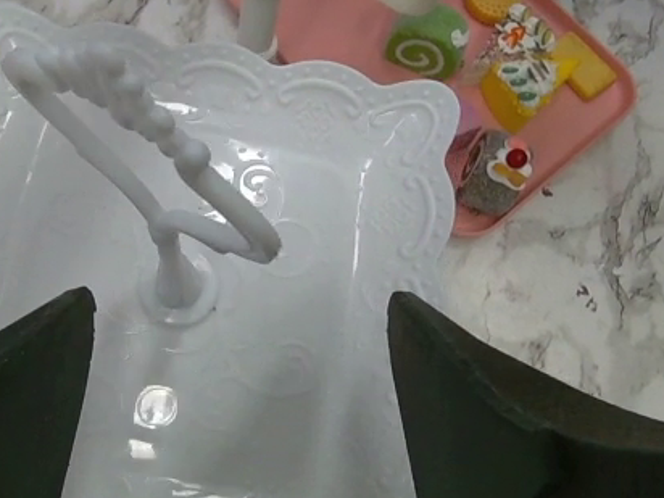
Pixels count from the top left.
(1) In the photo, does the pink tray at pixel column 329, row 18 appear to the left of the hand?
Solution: no
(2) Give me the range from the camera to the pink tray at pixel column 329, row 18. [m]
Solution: 0.519
